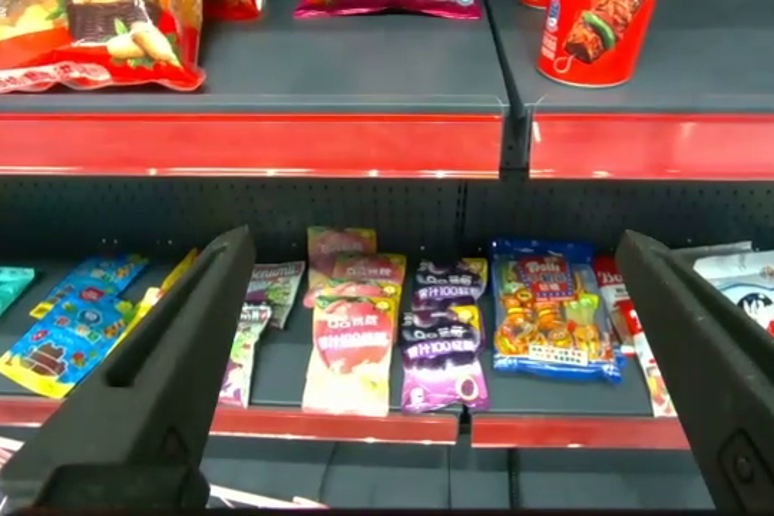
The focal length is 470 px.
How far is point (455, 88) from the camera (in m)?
0.305
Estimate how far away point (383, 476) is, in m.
0.938
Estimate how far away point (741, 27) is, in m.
0.374
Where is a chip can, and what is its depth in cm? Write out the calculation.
Pixel: (594, 27)
Edges: (542, 43), (641, 43)
Span in the image = 641 - 542 = 99 px
True span: about 6.2 cm
Distance = focal length * true span / span in the image = 470 * 6.2 / 99 = 29.4 cm
